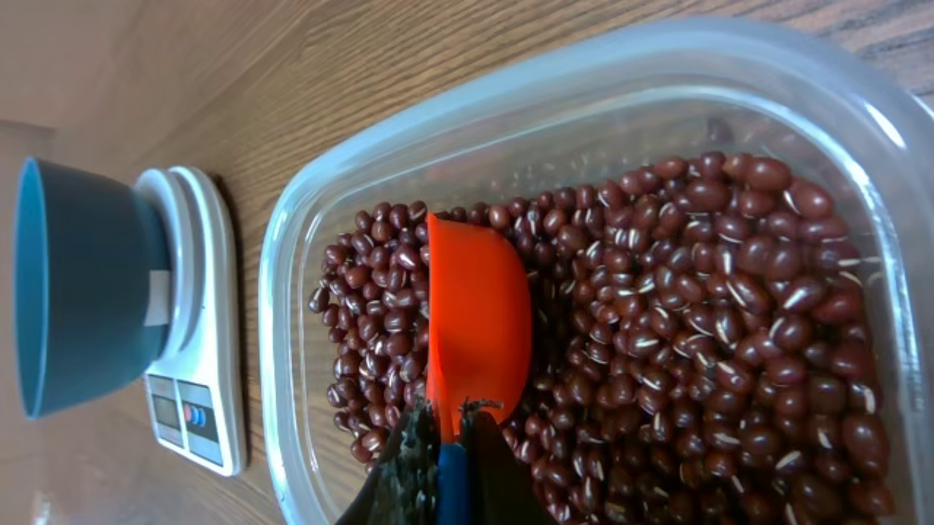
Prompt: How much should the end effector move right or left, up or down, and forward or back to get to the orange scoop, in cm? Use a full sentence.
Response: In the end effector's own frame, reaching the orange scoop takes a move of 0.4 cm to the right, 1.4 cm up and 2.9 cm forward.

